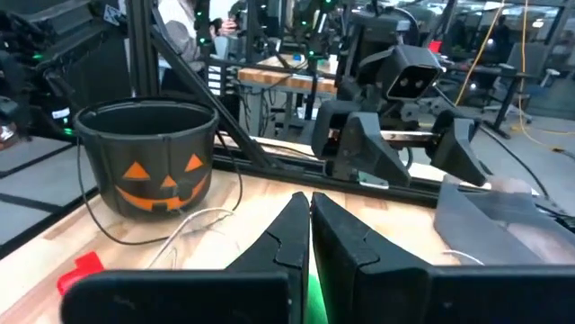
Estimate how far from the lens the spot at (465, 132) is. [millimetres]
About 270 millimeters.

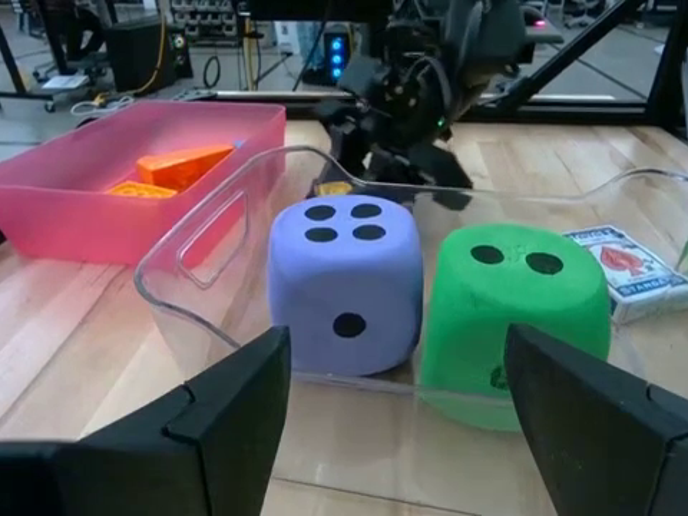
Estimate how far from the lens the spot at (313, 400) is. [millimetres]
About 257 millimeters.

